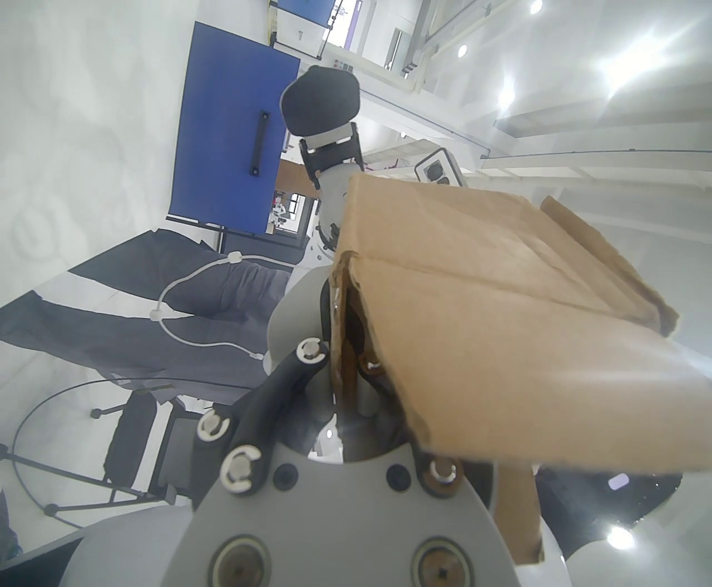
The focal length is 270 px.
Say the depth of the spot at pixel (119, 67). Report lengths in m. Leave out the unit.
0.26
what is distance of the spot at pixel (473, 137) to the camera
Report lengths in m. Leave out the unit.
5.86
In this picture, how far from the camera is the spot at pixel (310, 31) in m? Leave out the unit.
4.27
